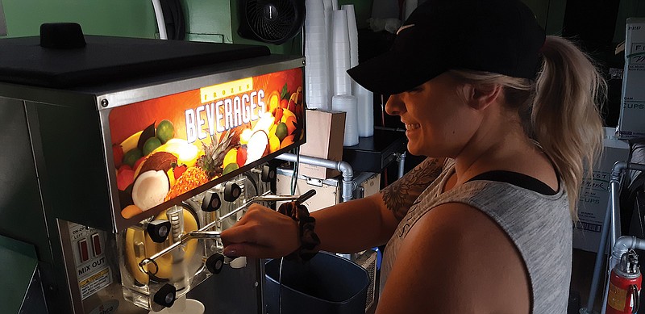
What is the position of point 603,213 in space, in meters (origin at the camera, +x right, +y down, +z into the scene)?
(1.84, 0.37, 3.43)

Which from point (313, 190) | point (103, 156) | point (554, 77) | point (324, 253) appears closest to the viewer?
point (103, 156)

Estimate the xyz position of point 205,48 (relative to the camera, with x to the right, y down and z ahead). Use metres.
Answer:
(-0.24, -0.23, 1.09)

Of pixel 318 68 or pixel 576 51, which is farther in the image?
pixel 318 68

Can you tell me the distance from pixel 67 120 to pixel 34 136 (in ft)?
0.30

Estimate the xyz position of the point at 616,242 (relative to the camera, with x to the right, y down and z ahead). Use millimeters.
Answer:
(994, 289, 1771)

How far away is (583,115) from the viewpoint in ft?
3.50

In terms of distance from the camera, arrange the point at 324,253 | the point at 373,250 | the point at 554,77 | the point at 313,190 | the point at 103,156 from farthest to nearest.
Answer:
the point at 373,250
the point at 324,253
the point at 313,190
the point at 554,77
the point at 103,156

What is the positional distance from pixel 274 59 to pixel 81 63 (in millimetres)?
383

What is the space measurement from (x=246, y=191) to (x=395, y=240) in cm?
36

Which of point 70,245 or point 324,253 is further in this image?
point 324,253

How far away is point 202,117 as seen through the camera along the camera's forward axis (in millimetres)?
953

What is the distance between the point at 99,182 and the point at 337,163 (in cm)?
163

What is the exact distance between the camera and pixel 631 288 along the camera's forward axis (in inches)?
70.2

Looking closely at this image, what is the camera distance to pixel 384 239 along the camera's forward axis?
1.41 m

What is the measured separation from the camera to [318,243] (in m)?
1.30

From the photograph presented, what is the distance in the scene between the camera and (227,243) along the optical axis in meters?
1.11

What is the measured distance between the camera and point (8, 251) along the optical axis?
3.16ft

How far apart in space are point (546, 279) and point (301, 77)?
65 centimetres

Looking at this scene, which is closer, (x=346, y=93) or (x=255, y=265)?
(x=255, y=265)

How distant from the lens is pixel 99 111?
0.74m

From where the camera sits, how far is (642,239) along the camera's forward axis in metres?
1.75

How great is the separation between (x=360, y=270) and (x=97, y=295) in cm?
149
